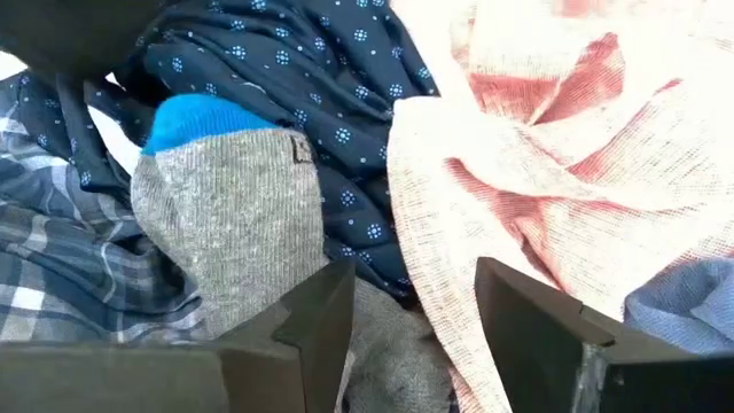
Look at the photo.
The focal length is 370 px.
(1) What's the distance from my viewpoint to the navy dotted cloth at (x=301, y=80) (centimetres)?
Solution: 13.0 centimetres
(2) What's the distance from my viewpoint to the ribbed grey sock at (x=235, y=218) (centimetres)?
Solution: 9.5 centimetres
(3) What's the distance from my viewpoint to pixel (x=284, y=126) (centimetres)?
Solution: 12.2 centimetres
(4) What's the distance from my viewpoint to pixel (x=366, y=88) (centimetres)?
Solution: 13.6 centimetres
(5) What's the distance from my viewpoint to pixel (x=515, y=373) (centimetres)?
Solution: 8.0 centimetres
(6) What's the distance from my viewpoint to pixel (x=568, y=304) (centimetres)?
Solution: 7.3 centimetres
